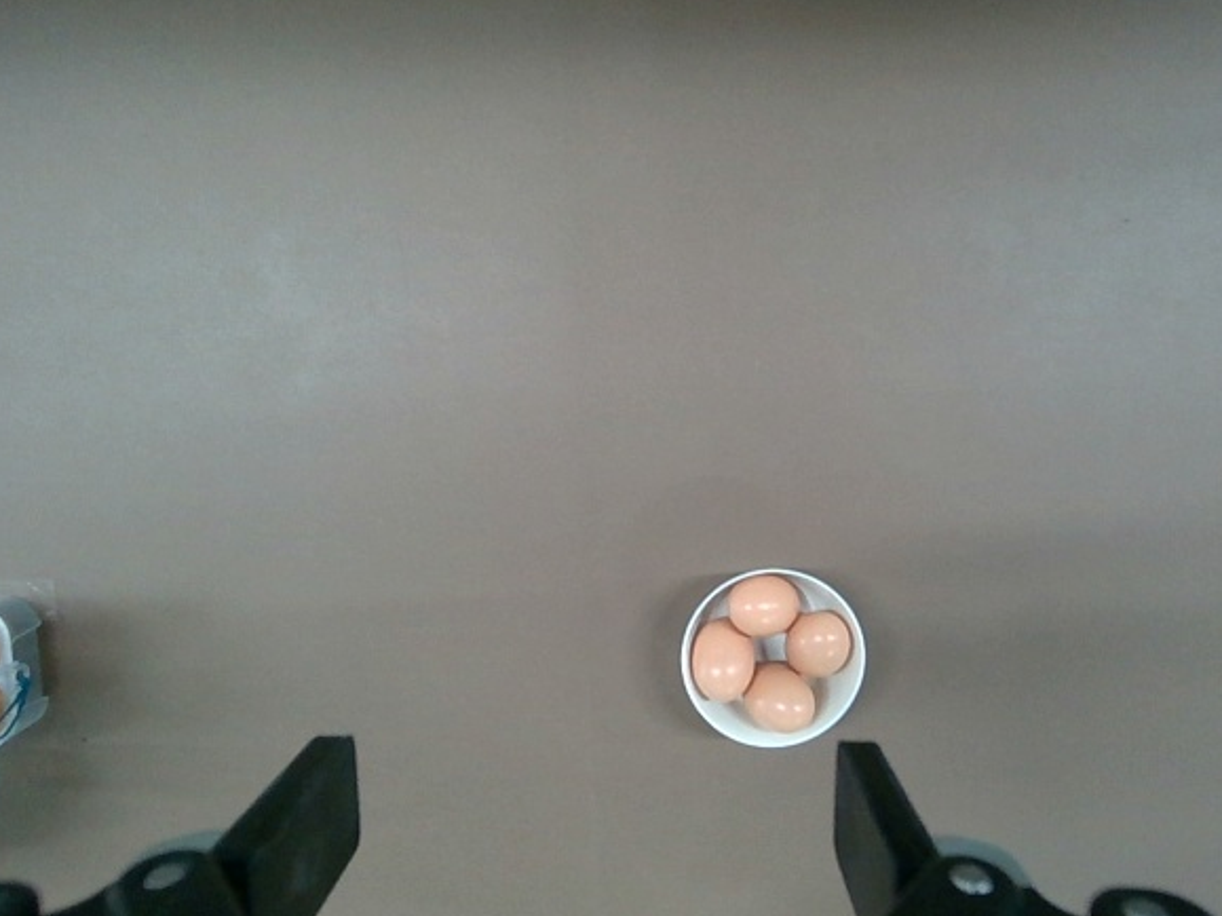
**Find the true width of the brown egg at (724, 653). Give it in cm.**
4.1 cm.

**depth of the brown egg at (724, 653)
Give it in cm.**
52.8 cm.

